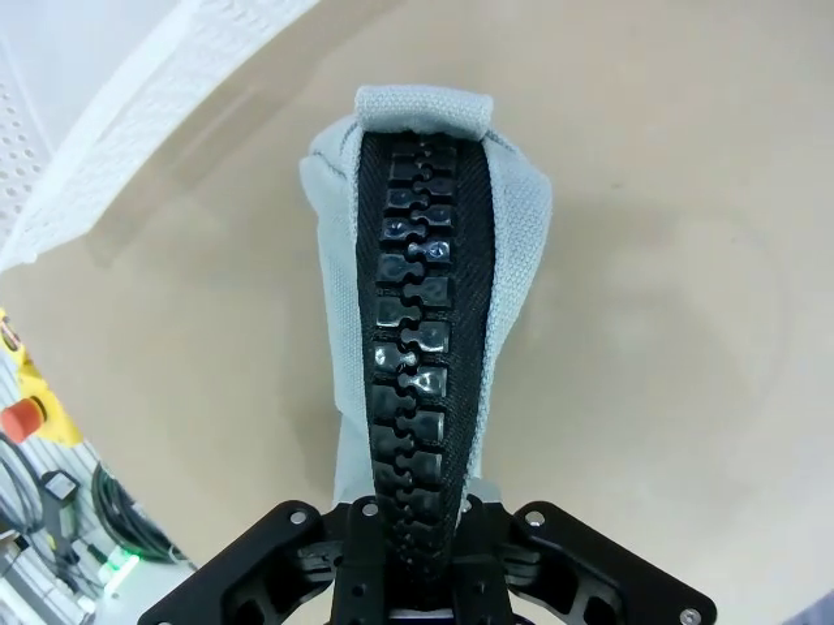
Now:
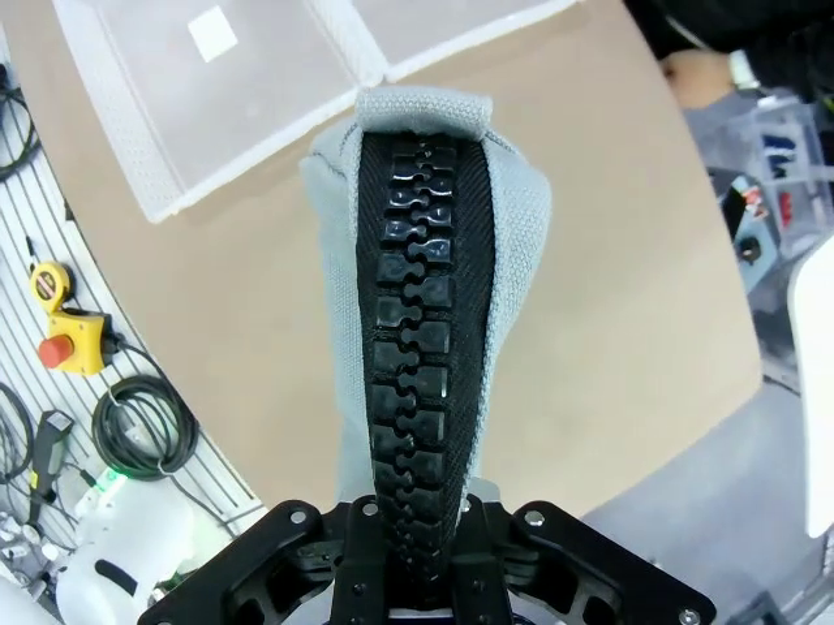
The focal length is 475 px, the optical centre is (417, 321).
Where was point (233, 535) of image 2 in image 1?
hidden
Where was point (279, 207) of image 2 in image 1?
[219, 218]
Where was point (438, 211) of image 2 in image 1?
moved
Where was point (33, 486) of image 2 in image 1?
[52, 546]
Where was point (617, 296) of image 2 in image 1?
out of view
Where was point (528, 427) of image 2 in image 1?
[691, 569]
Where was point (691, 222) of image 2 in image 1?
out of view
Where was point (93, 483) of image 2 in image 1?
[104, 560]
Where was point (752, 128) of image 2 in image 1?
out of view
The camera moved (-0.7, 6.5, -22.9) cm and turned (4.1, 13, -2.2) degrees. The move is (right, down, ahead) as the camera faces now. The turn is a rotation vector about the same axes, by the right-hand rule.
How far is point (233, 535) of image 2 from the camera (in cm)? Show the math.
In image 1: hidden, so can't triangulate
Estimated depth: about 61.9 cm
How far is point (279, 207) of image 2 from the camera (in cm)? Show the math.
In image 1: (219, 218)
Lens distortion: too large to triangulate
Estimated depth: about 40.6 cm
